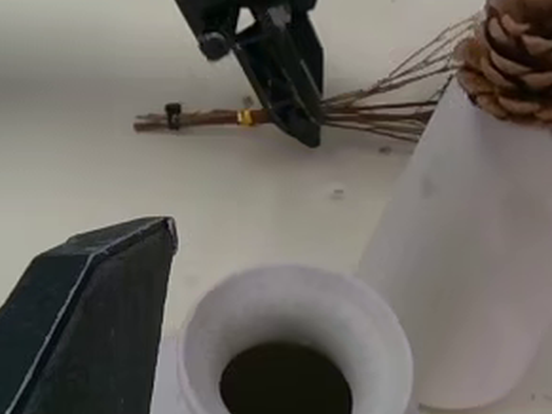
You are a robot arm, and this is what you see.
<question>I want to know how far pixel (384,403) is from the camera. Roughly is fine.</question>
<answer>Roughly 16 cm.</answer>
<question>Checking: how far is pixel (25,192) from pixel (353,230)? Roughly is fine.</question>
<answer>Roughly 15 cm.</answer>
<question>How far apart are pixel (296,69) and pixel (109,211) in real space, point to point? Roughly is fine.</question>
<answer>Roughly 11 cm.</answer>
<question>From pixel (186,107), how far is pixel (93,118)? Roughly is fine.</question>
<answer>Roughly 5 cm.</answer>
<question>Could you estimate how far pixel (296,69) is from the camera? Roughly is fine.</question>
<answer>Roughly 35 cm.</answer>
<question>Could you estimate how far pixel (109,211) is from the camera? Roughly is fine.</question>
<answer>Roughly 35 cm.</answer>
